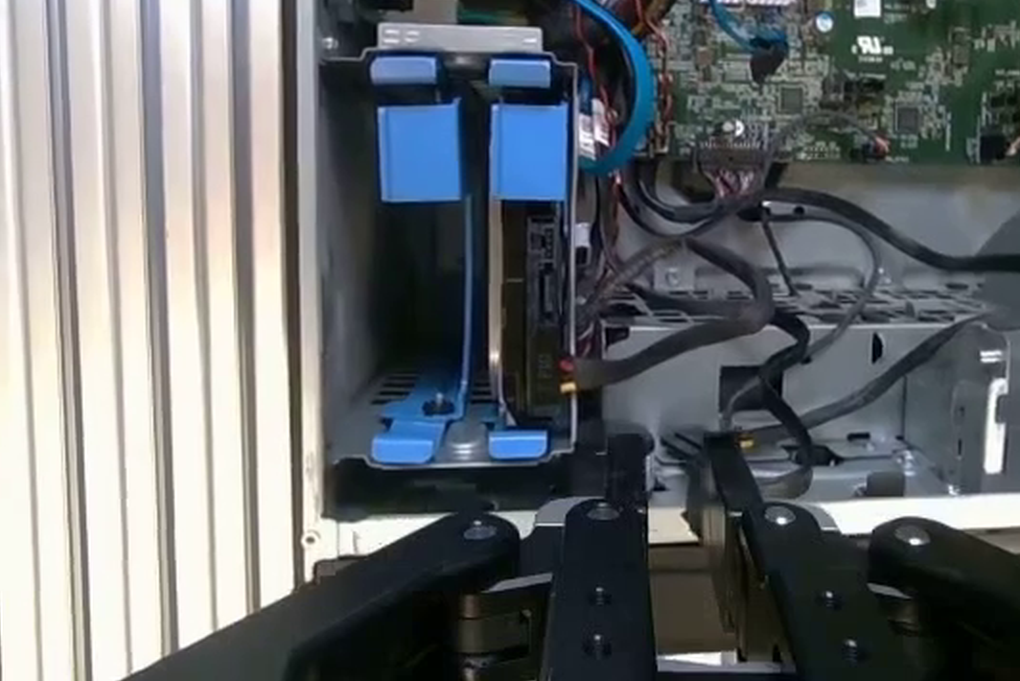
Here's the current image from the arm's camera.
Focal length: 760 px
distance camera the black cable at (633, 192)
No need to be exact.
36 cm
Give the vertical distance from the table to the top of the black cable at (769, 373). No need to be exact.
9 cm
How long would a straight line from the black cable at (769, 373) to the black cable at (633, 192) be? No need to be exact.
11 cm
